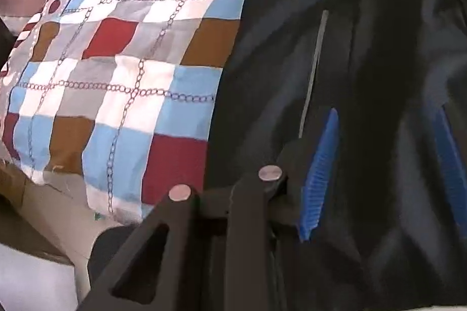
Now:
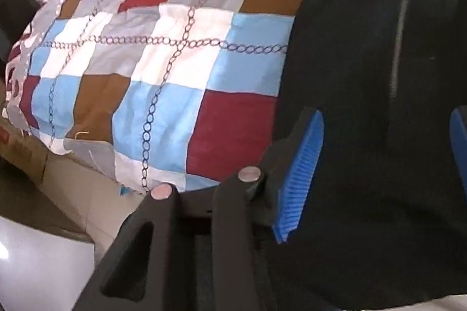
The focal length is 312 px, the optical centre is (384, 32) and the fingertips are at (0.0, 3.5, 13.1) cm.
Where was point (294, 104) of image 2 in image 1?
[221, 150]
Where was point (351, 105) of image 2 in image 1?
[264, 152]
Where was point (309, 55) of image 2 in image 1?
[232, 108]
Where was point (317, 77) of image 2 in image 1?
[237, 128]
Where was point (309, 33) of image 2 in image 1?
[233, 87]
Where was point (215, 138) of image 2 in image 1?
[162, 175]
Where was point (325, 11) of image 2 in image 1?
[247, 67]
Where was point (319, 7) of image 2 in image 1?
[242, 63]
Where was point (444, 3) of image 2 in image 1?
[351, 59]
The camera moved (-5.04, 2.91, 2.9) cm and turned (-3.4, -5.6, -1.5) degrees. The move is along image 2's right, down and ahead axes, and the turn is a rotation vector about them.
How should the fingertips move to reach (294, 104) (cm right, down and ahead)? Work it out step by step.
Same point in image 1: (221, 150)
Lens distortion: too large to triangulate
Depth ≈ 18.9 cm
Right of the camera ≈ -5.8 cm
Down from the camera ≈ 4.6 cm
From the fingertips = (right, down, depth) - fingertips = (-5.8, 4.6, 18.9) - (0.0, 3.5, 13.1) = (-5.8, 1.1, 5.8) cm
Is that point where the fingertips would close? no
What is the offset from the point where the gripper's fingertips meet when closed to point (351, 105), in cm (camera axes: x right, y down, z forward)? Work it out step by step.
Same point in image 1: (264, 152)
Lens distortion: too large to triangulate
Depth ≈ 19.5 cm
Right of the camera = (x - centre x) × depth / focal length = (351 - 384) × 19.5 / 312 = -2.1 cm
Down from the camera = (y - centre y) × depth / focal length = (105 - 32) × 19.5 / 312 = 4.6 cm
From the fingertips = (right, down, depth) - fingertips = (-2.1, 4.6, 19.5) - (0.0, 3.5, 13.1) = (-2.1, 1.1, 6.4) cm
Is that point where the fingertips would close? no
